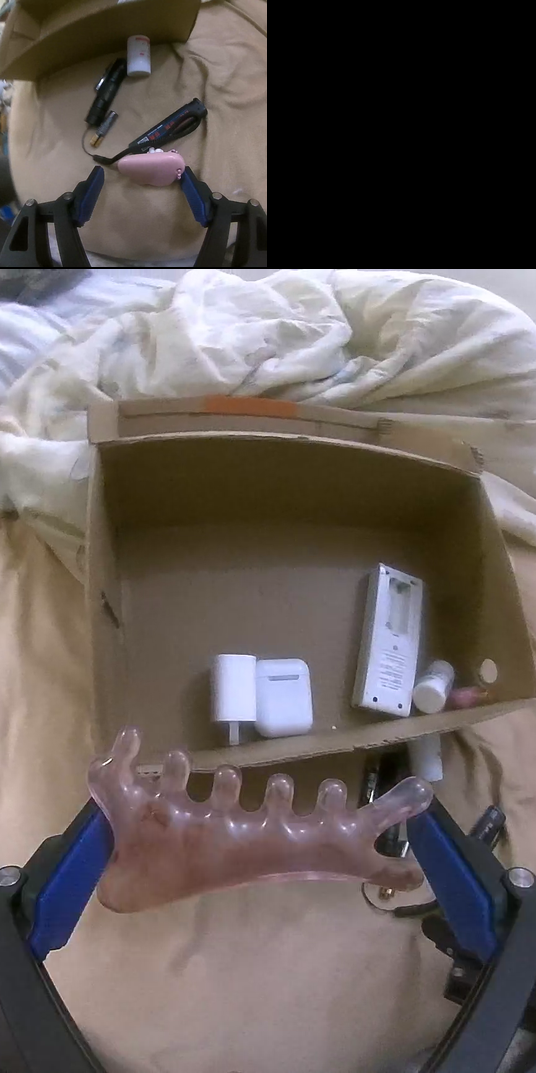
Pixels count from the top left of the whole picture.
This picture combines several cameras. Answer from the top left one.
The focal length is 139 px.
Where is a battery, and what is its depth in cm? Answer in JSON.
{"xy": [104, 130], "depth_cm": 14.5}
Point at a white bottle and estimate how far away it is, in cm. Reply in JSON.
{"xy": [139, 56], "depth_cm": 13.6}
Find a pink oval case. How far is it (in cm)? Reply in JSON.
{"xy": [152, 168], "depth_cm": 10.2}
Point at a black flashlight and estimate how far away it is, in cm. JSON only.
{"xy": [108, 89], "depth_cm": 14.8}
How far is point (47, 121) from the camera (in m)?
0.173
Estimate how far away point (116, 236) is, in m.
0.124
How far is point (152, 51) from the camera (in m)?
0.150
